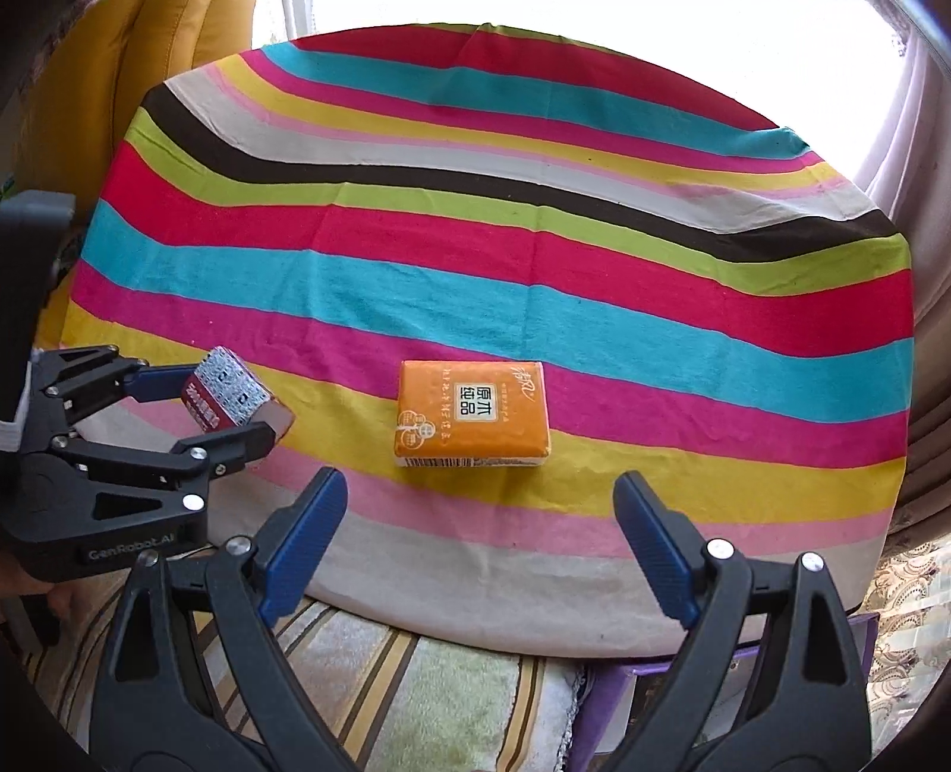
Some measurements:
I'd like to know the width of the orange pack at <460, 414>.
approximately 7.2cm

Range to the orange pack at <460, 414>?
approximately 17.2cm

